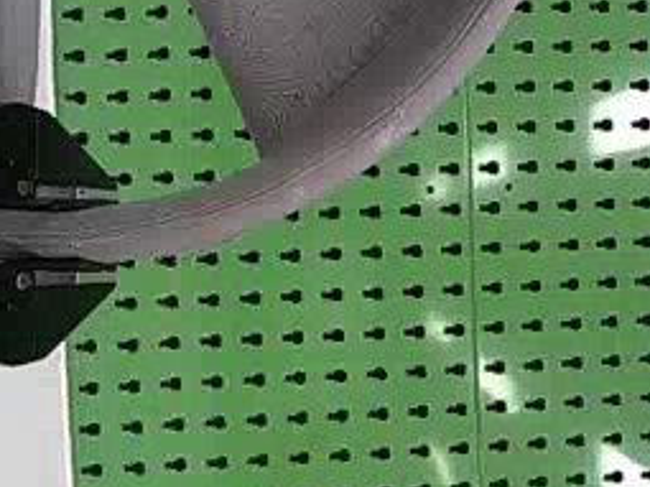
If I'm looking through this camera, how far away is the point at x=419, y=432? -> 0.685 m, roughly.
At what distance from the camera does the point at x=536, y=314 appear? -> It's roughly 0.686 m from the lens.
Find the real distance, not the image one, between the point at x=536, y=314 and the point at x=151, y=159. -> 0.511 m
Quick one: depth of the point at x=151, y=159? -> Roughly 0.665 m.
